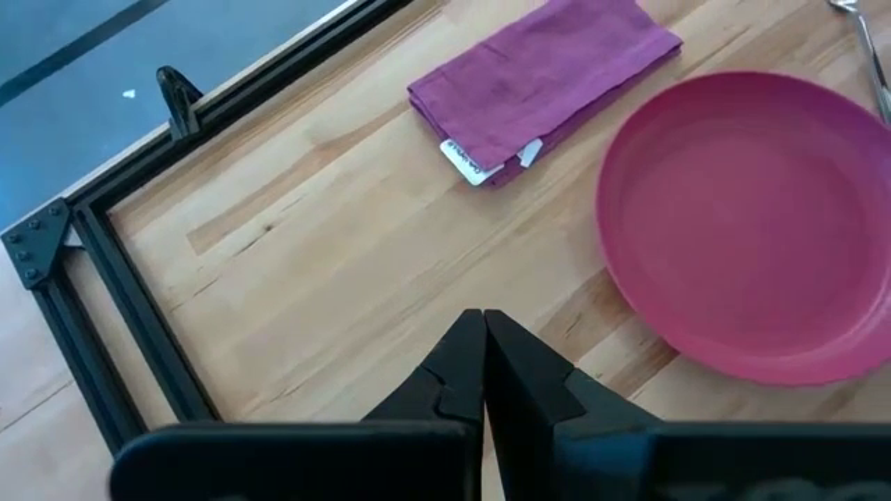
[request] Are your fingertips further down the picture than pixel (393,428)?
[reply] No.
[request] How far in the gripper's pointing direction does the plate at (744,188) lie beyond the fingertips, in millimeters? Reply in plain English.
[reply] The approach-axis offset between the TCP and the plate at (744,188) is 276 mm.
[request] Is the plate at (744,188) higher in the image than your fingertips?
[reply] Yes.
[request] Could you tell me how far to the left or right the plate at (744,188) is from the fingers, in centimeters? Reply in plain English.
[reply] In the left-right direction, the plate at (744,188) is displaced from the claw by 23.6 cm to the right.
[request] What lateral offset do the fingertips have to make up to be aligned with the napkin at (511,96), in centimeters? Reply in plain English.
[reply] In the left-right direction, the napkin at (511,96) is displaced from the claw by 4.5 cm to the right.
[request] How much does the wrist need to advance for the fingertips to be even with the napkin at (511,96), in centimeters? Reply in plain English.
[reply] Along the gripper's pointing direction, the napkin at (511,96) lies ahead of the fingertips by 33.6 cm.
